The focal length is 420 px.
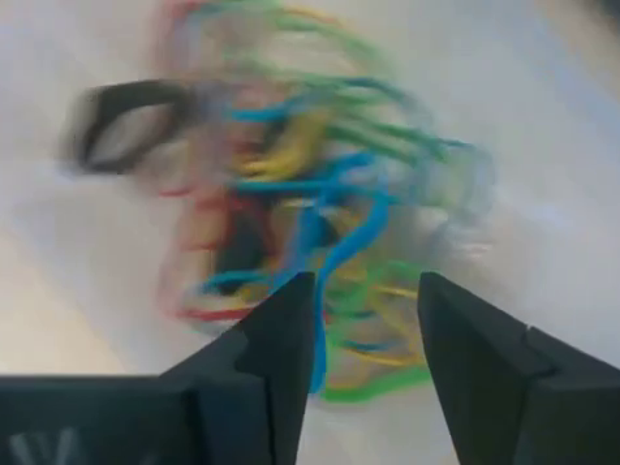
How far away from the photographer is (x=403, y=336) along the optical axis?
16.6 centimetres

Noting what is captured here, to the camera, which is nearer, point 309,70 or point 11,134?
point 309,70

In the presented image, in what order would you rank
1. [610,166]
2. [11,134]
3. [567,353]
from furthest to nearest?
[11,134], [610,166], [567,353]

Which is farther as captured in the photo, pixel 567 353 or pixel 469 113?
pixel 469 113

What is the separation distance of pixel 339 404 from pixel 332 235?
0.07 metres

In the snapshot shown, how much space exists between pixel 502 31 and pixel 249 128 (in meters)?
0.11

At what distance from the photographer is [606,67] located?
0.16 metres

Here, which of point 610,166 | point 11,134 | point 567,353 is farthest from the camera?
point 11,134

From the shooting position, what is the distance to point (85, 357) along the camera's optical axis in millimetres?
196

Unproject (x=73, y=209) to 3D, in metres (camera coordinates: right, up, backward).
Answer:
(-0.107, 0.011, -0.195)

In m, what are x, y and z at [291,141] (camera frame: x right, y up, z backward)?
(-0.007, 0.035, -0.164)

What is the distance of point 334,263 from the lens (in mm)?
162

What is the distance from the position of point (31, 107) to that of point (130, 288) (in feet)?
0.31

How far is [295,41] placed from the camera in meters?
0.17

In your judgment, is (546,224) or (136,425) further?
(546,224)

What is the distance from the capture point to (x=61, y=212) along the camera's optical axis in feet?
0.64

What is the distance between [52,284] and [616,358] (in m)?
0.24

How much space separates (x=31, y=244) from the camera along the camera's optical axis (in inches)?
7.82

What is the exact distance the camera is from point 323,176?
16.1 cm

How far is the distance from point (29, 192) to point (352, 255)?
0.502ft

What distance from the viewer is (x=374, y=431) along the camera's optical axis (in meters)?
0.17

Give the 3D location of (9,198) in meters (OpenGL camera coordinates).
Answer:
(-0.140, 0.016, -0.200)
